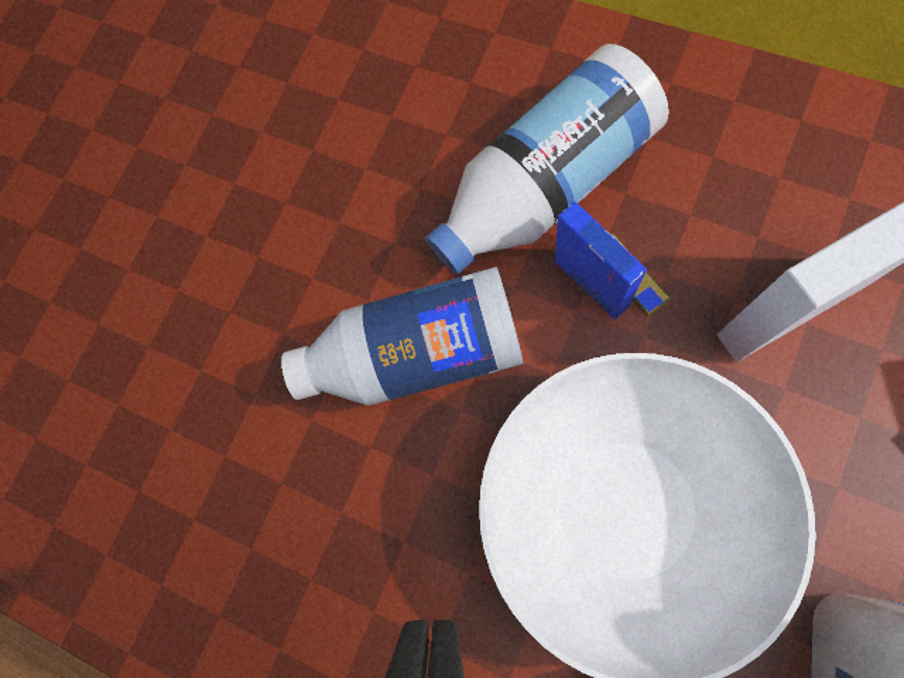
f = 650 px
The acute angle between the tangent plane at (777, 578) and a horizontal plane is 72°.
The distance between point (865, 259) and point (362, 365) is 25 cm.
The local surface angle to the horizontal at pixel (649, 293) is 0°.
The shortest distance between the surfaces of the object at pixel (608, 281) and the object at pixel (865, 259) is 5 cm.
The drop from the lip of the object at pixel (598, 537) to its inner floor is 6 cm.
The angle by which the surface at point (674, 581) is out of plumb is 58°.
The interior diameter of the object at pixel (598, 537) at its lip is 15 cm.
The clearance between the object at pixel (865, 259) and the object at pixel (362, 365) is 12 cm.
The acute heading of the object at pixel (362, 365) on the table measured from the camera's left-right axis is 14°.
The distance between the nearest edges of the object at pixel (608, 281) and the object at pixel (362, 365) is 4 cm.
